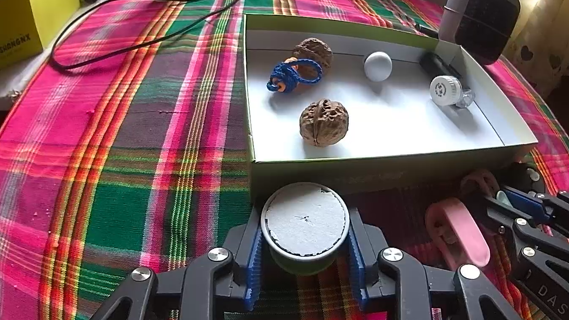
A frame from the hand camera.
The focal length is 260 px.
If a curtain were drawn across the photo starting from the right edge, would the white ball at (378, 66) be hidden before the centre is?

Yes.

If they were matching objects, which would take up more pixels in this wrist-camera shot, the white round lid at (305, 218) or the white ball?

The white round lid.

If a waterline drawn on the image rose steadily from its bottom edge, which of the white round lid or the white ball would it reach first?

The white round lid.

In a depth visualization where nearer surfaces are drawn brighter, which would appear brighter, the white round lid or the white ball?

The white round lid.

